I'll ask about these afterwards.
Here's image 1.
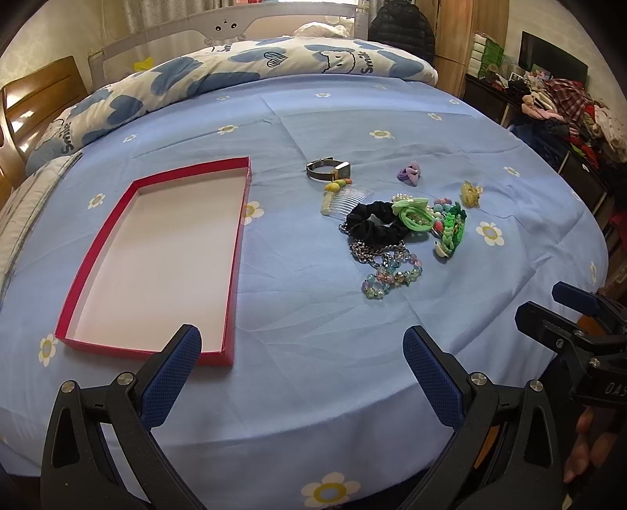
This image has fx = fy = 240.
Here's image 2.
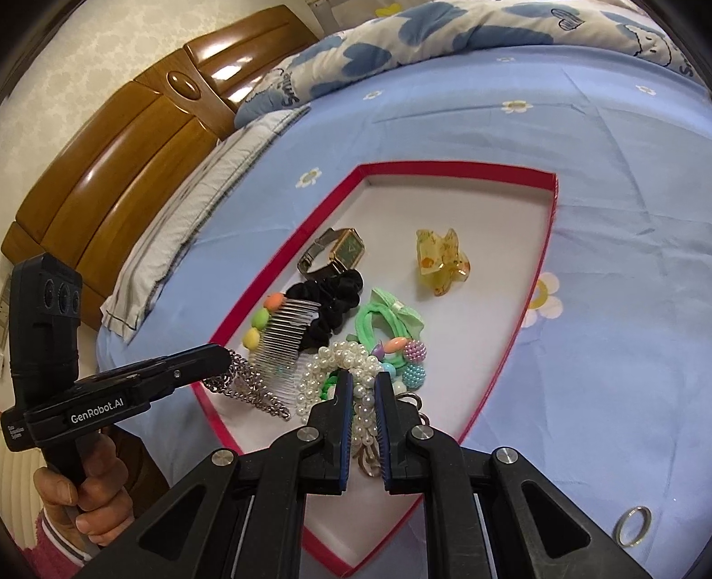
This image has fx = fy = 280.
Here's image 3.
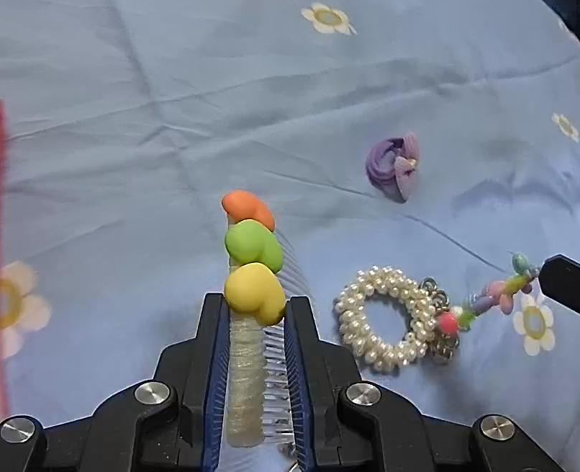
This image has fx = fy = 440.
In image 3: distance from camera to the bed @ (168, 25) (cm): 28
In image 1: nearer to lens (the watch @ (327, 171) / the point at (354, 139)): watch @ (327, 171)
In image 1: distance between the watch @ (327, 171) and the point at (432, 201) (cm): 16
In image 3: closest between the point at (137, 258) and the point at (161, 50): point at (137, 258)
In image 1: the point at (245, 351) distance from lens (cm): 18
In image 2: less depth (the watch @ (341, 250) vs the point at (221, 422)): point at (221, 422)
